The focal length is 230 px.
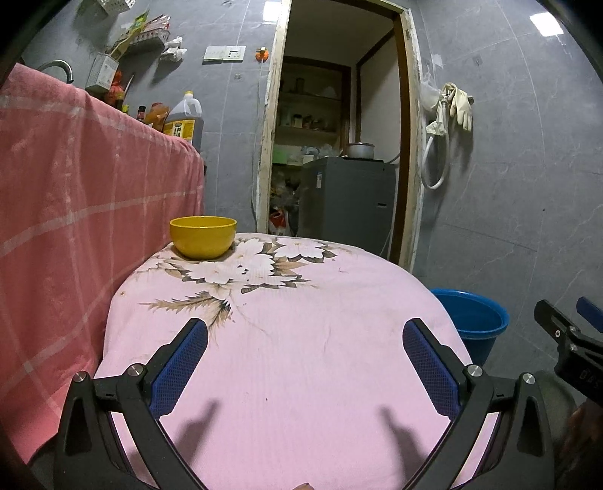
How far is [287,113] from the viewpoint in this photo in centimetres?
189.5

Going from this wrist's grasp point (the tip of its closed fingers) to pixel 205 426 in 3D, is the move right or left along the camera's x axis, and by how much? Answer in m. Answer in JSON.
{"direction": "left", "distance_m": 0.057}

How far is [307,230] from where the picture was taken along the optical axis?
1.531 meters

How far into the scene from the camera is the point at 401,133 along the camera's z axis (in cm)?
101.0

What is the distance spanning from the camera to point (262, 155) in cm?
81.1

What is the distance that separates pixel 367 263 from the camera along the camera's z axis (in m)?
0.409

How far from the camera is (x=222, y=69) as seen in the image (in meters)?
0.664

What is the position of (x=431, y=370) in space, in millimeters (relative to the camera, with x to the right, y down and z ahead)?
(54, 49, 77)

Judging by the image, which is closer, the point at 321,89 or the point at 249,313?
the point at 249,313

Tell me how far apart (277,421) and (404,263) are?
3.636ft

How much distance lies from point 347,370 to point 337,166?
4.031 feet

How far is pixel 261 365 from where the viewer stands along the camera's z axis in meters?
0.161

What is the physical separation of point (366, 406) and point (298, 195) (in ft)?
5.539

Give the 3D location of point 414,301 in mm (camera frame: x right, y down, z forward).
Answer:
(151, 64, 281)

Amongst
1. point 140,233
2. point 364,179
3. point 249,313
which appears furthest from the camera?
point 364,179

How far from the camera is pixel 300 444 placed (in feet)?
0.316

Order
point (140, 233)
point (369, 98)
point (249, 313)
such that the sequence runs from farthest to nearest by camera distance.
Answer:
point (369, 98), point (140, 233), point (249, 313)

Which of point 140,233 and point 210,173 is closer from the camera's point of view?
point 140,233

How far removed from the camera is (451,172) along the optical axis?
0.863 meters

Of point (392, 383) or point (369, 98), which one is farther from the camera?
point (369, 98)

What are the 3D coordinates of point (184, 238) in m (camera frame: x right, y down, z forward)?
(-0.204, -0.028, 0.365)

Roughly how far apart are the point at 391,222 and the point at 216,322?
139.0 cm

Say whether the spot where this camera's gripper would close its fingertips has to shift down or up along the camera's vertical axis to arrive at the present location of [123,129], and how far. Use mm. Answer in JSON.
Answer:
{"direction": "up", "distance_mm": 198}

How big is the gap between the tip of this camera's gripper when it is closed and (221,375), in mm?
80

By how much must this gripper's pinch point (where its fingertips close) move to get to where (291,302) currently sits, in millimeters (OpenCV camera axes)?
(-12, 19, 122)

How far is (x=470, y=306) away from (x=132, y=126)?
2.683ft

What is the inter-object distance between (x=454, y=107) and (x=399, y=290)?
0.898 metres
